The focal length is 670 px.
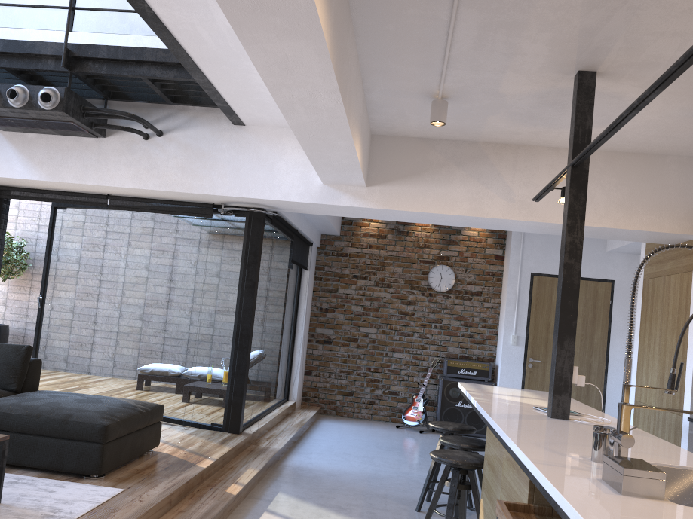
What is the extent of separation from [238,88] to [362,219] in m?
4.57

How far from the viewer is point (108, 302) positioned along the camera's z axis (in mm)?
6658

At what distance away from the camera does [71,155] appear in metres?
5.77

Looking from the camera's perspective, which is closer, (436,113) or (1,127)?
(436,113)

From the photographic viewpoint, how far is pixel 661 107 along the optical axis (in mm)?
4299

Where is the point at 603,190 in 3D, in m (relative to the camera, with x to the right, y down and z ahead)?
(2.04, -0.55, 5.36)

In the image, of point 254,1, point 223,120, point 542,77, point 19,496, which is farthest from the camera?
point 223,120

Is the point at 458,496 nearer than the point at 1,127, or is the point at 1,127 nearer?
the point at 458,496

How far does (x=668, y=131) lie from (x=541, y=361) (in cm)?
415

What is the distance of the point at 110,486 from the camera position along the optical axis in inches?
154

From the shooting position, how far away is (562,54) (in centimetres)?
365

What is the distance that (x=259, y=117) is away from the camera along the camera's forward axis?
5.38 meters

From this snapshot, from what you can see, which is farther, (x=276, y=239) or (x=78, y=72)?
(x=276, y=239)

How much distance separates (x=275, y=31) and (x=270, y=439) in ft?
15.0

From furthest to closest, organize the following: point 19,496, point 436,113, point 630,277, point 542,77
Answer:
point 630,277, point 436,113, point 542,77, point 19,496

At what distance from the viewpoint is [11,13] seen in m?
5.13

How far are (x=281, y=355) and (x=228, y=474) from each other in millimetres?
3065

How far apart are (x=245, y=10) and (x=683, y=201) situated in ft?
13.6

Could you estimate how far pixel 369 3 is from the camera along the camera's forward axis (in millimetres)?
3268

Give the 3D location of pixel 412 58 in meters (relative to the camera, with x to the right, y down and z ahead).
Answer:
(0.38, -1.16, 3.89)

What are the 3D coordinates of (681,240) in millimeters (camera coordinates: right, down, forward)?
(2768, -155, 5597)

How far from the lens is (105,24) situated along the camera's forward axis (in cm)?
505

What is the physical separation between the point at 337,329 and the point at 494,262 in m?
2.28
